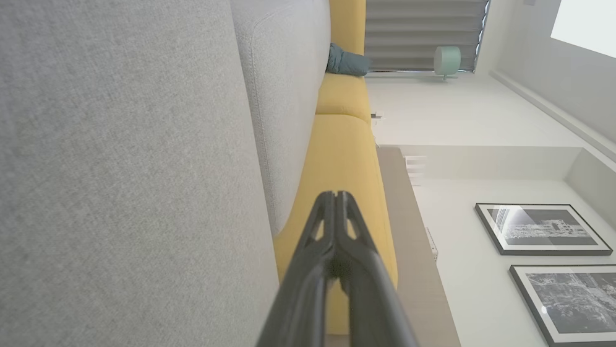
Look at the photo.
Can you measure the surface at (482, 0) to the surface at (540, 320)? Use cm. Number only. 338.6
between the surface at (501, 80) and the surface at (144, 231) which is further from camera surface at (501, 80)
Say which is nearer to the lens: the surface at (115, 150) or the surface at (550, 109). surface at (115, 150)
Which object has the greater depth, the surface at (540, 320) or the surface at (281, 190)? surface at (540, 320)
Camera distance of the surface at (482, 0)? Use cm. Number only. 317.3
